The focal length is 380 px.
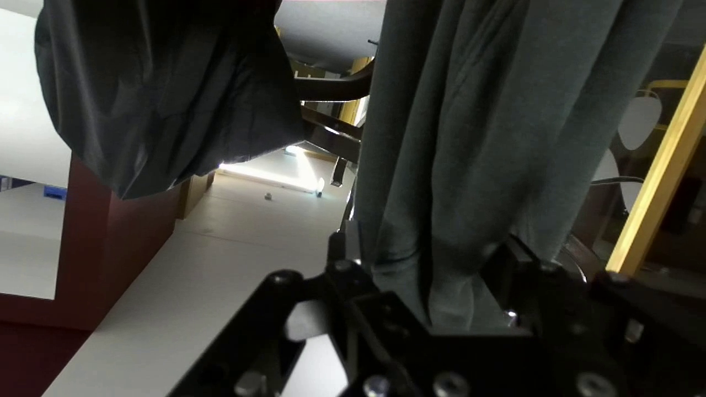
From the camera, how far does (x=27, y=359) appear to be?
1.538m

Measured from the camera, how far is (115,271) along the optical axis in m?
1.917

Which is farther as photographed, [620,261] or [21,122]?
[620,261]

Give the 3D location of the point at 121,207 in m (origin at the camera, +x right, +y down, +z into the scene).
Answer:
(-1.088, 0.046, 1.817)

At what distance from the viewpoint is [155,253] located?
2699 mm

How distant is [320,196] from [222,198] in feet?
6.253

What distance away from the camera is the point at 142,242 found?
2.283 meters

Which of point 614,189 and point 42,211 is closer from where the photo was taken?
point 42,211

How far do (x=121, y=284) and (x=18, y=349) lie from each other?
53.0 cm

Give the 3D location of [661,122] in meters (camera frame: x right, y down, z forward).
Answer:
(1.841, -0.445, 2.214)

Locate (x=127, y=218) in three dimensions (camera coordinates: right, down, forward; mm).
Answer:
(-1118, 102, 1918)

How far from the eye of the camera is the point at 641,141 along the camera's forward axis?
2.303 meters

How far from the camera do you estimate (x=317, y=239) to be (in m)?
3.958

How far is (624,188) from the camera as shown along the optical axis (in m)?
2.342

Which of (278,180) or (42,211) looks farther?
(278,180)

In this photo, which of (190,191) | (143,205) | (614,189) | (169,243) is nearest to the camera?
(143,205)

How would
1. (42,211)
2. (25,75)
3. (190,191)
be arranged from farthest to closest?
(190,191)
(42,211)
(25,75)

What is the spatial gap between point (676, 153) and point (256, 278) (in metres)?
2.681

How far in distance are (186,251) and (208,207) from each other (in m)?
1.234

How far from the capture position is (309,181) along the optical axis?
6513 mm

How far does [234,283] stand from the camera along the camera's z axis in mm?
2603

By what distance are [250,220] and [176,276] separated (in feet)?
5.033

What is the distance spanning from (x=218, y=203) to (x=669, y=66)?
399.3cm
